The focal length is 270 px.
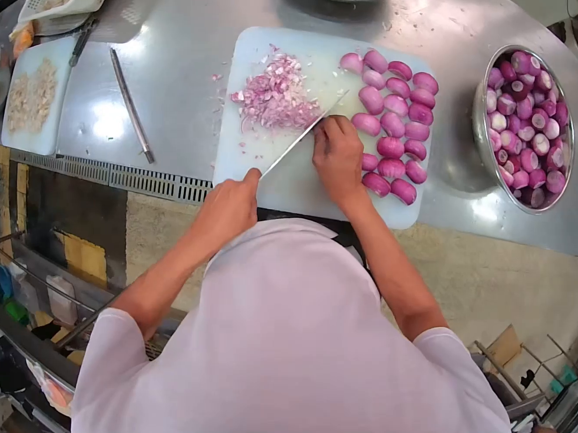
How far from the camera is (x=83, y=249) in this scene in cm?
158.1

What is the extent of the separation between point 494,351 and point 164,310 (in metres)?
2.66

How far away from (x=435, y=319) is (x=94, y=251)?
6.814 ft

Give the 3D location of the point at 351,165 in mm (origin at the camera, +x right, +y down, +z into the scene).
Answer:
(93, -76, 383)

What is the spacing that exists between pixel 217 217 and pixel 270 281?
0.11 m

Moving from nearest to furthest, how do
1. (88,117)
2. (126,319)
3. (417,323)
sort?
(126,319)
(417,323)
(88,117)

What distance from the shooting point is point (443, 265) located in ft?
4.87

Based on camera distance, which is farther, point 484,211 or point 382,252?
point 484,211

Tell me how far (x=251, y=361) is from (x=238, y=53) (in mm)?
484

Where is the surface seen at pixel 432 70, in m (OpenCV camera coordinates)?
(0.304, -0.303, 0.444)

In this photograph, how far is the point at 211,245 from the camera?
343mm

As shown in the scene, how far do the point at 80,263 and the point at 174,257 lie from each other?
199.0cm

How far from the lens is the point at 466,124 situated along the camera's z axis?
0.48m

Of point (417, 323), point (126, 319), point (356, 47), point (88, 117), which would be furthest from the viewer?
point (88, 117)

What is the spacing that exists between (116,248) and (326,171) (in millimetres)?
1722

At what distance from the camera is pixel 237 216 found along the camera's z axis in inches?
13.85

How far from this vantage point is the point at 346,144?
37.4cm

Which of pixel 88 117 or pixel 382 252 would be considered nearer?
pixel 382 252

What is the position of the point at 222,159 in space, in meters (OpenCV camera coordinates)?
(-0.119, -0.102, 0.464)

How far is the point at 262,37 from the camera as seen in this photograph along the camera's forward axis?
16.53 inches

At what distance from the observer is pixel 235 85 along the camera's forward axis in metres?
0.43

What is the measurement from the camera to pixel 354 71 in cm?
42.0

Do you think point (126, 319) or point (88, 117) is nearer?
point (126, 319)
